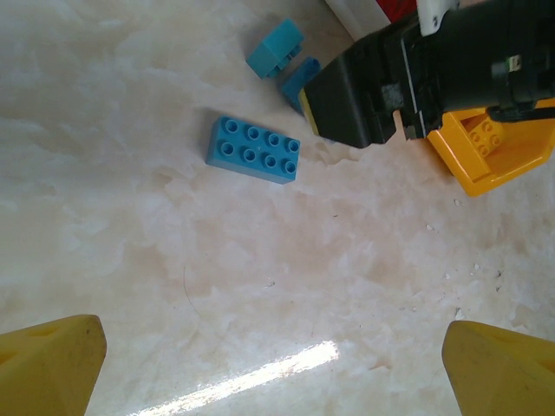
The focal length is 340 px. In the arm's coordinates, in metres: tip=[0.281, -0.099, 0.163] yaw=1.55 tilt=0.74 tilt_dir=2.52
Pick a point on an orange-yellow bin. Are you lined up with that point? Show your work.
Orange-yellow bin: at (486, 152)
Where the gripper would land if lowered straight down: (170, 288)
Offset right in the picture ≈ 0.294 m
Offset up in the picture ≈ 0.127 m
Picture right, in the arm's axes = (cos(yaw), sin(yaw)) = (cos(1.55), sin(1.55)) = (0.021, 1.000)
Picture up, in the arm's axes = (-sin(yaw), cos(yaw)) = (-1.000, 0.021)
Move = offset right × picture right + offset up × picture up = 0.294 × (0.021, 1.000) + 0.127 × (-1.000, 0.021) = (-0.121, 0.297) m
Target = tip + move = (0.281, -0.099) + (-0.121, 0.297) = (0.160, 0.198) m
Length of the move = √((-0.121)² + 0.297²) = 0.321 m
Lined up (within 0.02 m)? 0.321 ≥ 0.02, so no
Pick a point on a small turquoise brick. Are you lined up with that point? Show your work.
Small turquoise brick: at (291, 87)
Where the gripper would land if lowered straight down: (170, 288)
Offset right in the picture ≈ 0.077 m
Offset up in the picture ≈ 0.150 m
Picture right, in the arm's axes = (cos(yaw), sin(yaw)) = (cos(1.55), sin(1.55)) = (0.021, 1.000)
Picture up, in the arm's axes = (-sin(yaw), cos(yaw)) = (-1.000, 0.021)
Move = offset right × picture right + offset up × picture up = 0.077 × (0.021, 1.000) + 0.150 × (-1.000, 0.021) = (-0.148, 0.080) m
Target = tip + move = (0.281, -0.099) + (-0.148, 0.080) = (0.133, -0.019) m
Length of the move = √((-0.148)² + 0.080²) = 0.168 m
Lined up (within 0.02 m)? 0.168 ≥ 0.02, so no
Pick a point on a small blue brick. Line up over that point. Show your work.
Small blue brick: at (244, 147)
Where the gripper would land if lowered straight down: (170, 288)
Offset right in the picture ≈ 0.041 m
Offset up in the picture ≈ 0.097 m
Picture right, in the arm's axes = (cos(yaw), sin(yaw)) = (cos(1.55), sin(1.55)) = (0.021, 1.000)
Picture up, in the arm's axes = (-sin(yaw), cos(yaw)) = (-1.000, 0.021)
Move = offset right × picture right + offset up × picture up = 0.041 × (0.021, 1.000) + 0.097 × (-1.000, 0.021) = (-0.096, 0.043) m
Target = tip + move = (0.281, -0.099) + (-0.096, 0.043) = (0.185, -0.056) m
Length of the move = √((-0.096)² + 0.043²) = 0.105 m
Already lined up (within 0.02 m)? 0.105 ≥ 0.02, so no
